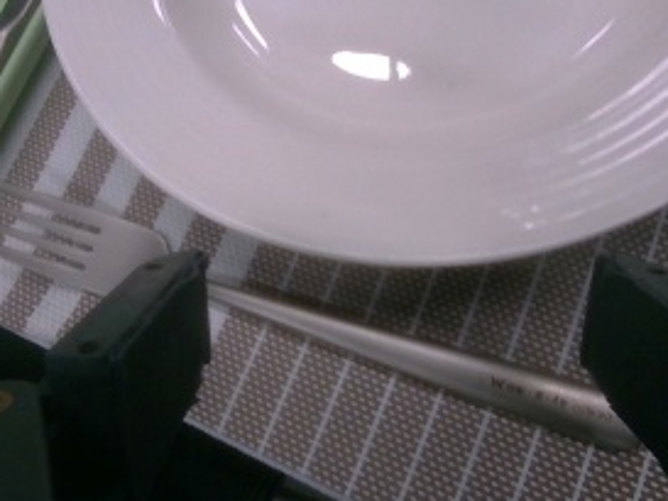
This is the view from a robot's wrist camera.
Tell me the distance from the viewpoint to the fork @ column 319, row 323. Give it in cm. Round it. around 16 cm
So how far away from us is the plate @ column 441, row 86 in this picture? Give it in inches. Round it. around 6 in
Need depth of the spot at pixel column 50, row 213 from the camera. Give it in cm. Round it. around 18 cm
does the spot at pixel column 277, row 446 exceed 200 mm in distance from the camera no
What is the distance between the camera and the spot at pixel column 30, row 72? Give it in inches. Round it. around 7 in
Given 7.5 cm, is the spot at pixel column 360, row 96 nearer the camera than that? no
